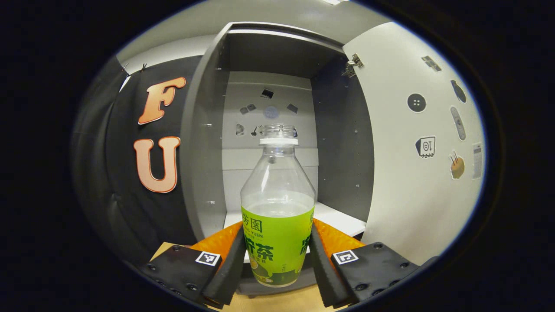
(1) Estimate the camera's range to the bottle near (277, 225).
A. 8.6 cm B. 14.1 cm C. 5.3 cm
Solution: A
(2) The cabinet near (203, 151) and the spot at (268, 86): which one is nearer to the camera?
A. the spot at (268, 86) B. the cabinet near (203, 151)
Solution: B
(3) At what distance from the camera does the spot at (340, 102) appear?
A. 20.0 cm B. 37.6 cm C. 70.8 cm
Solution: B
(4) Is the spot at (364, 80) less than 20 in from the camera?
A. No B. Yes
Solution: B
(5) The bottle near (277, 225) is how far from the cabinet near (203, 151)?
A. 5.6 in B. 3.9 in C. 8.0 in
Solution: C
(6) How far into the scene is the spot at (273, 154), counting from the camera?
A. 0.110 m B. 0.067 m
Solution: A
